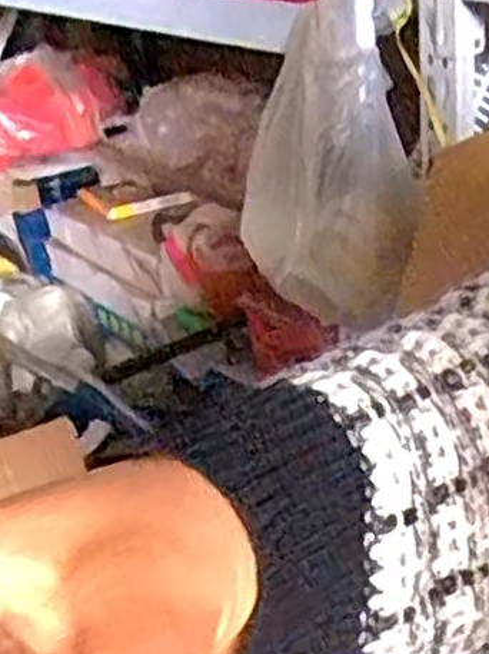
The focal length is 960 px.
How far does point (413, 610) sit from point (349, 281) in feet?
2.172

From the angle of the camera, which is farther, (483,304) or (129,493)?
(483,304)

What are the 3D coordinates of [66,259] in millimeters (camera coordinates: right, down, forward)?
(-274, -105, 1544)

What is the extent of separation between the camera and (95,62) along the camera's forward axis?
1638 millimetres

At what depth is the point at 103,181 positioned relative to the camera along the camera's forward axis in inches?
61.54

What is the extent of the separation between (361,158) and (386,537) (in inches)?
26.68

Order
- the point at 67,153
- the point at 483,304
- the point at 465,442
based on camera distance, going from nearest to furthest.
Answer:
the point at 465,442 → the point at 483,304 → the point at 67,153

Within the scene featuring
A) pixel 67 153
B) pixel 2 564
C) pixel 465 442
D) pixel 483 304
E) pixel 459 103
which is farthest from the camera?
pixel 67 153

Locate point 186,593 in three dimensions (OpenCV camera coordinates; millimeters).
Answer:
(-10, 50, 183)

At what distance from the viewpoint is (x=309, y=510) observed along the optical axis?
24.9 cm

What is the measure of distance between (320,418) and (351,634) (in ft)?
0.198

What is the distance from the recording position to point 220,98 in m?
1.628

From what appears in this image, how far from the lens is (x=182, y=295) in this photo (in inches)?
50.21

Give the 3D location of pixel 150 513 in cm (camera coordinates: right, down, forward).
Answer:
(-1.9, 3.8, 20.3)

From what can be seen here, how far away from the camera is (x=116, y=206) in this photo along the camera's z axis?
58.59 inches

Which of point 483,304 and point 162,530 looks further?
point 483,304

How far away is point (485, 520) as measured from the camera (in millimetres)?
277

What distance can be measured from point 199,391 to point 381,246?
1.208 ft

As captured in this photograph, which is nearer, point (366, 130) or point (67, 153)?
point (366, 130)

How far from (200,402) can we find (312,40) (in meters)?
0.482

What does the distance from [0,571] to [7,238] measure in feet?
4.746

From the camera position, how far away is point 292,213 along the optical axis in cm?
91.5

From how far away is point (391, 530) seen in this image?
0.256 metres
